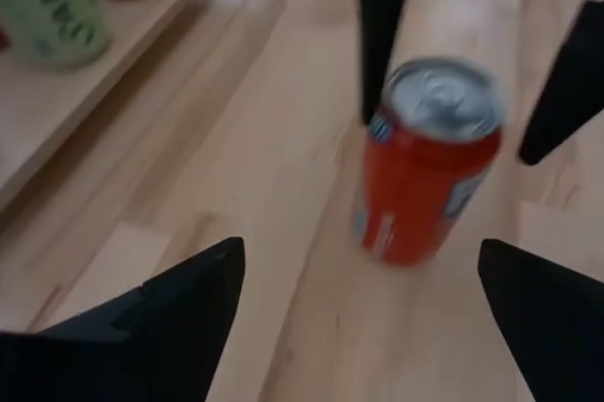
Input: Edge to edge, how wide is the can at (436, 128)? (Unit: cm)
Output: 5.6 cm
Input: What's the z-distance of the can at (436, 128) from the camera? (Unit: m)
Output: 0.165 m
